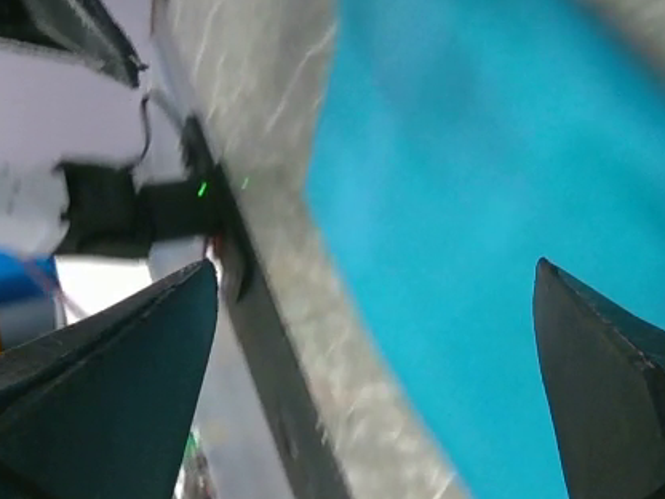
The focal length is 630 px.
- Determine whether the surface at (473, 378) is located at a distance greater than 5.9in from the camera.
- yep
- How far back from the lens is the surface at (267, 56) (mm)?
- 443mm
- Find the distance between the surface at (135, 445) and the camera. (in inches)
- 4.3in
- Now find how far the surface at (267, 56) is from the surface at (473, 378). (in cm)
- 28.0cm
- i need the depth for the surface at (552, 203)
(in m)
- 0.205m
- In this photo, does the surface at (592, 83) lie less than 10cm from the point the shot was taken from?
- nope
